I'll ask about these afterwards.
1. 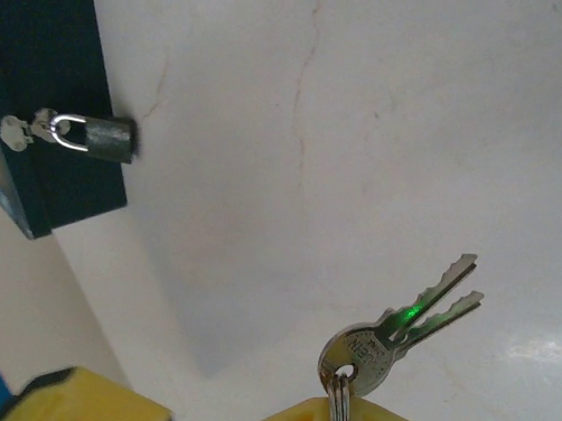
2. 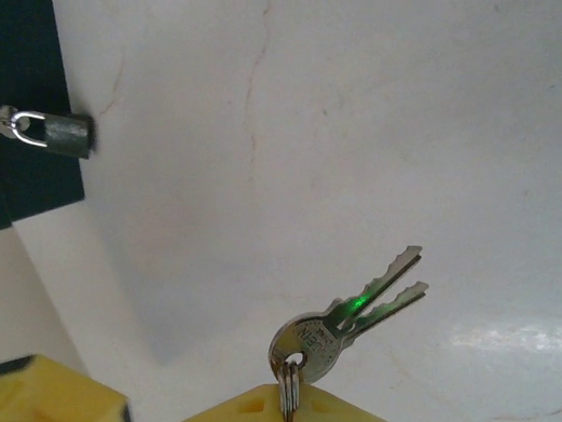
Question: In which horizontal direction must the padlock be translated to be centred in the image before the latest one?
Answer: Right

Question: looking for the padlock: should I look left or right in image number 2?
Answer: Left

